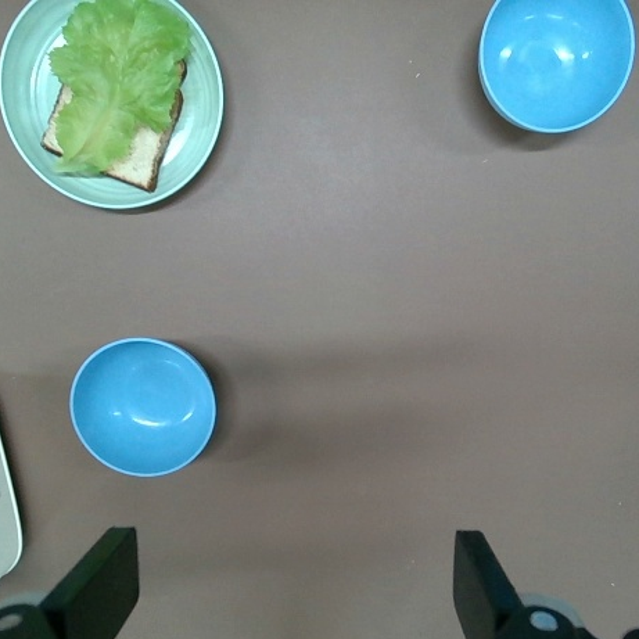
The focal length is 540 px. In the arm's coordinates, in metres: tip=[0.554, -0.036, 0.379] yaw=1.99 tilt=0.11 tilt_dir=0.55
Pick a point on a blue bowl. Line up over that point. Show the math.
Blue bowl: pixel (142, 395)
Spot straight below the gripper: (316, 324)
Gap right in the image: about -0.177 m
Gap up in the image: about -0.067 m
Image right, in the arm's axes = (cos(yaw), sin(yaw)) = (cos(1.99), sin(1.99)) = (-0.407, 0.913)
Image up, in the arm's axes = (-sin(yaw), cos(yaw)) = (-0.913, -0.407)
Move = gap right * image right + gap up * image up = -0.177 * (-0.407, 0.913) + (-0.067) * (-0.913, -0.407) = (0.133, -0.134) m
Target = tip + move = (0.554, -0.036) + (0.133, -0.134) = (0.687, -0.170) m
Length of the move = sqrt(0.133^2 + (-0.134)^2) = 0.189 m
Already lined up (within 0.02 m)? 0.189 >= 0.02, so no
